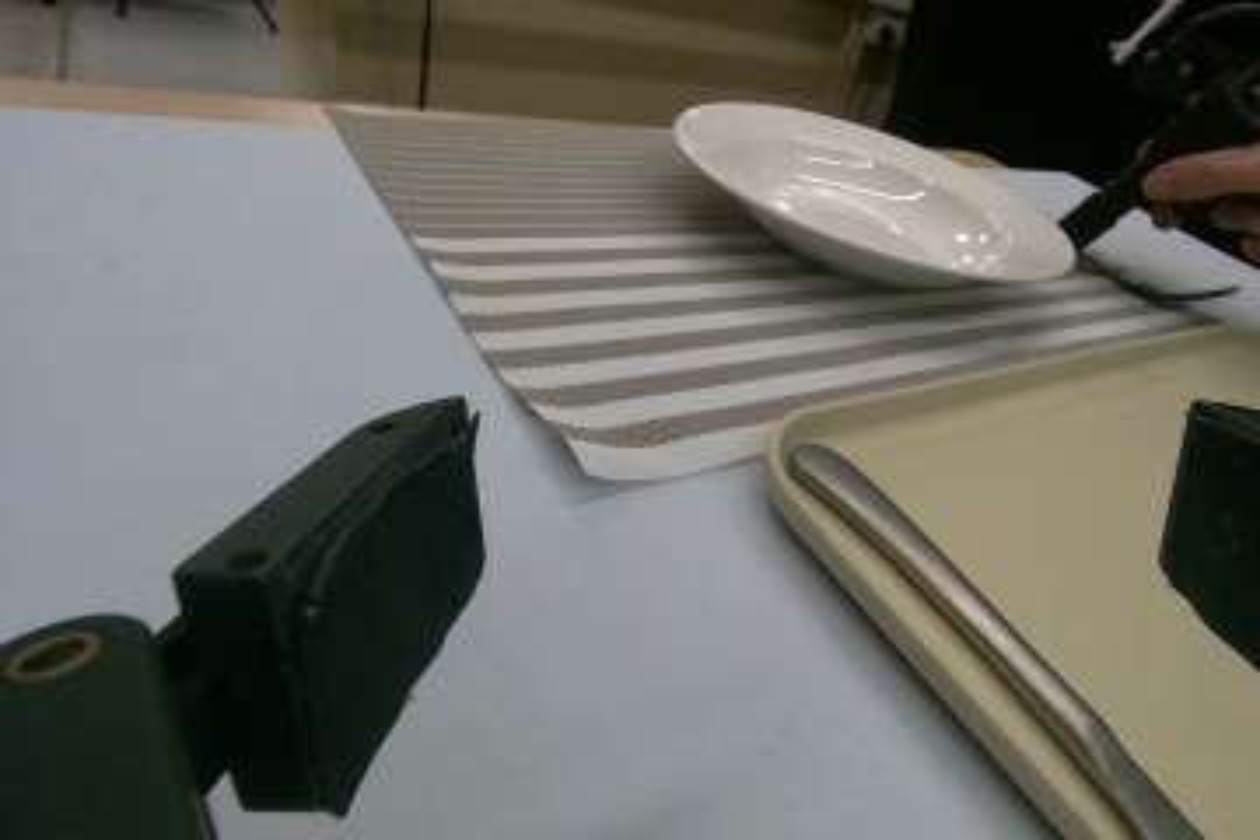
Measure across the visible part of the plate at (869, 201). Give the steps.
Real size ≈ 19.1 cm
Edges: (676, 131), (1052, 276)
Size in the image = √((1052 − 676)² + (276 − 131)²) = 403 px
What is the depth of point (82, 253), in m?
0.228
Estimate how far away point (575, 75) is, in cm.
151.9
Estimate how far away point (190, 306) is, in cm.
22.1
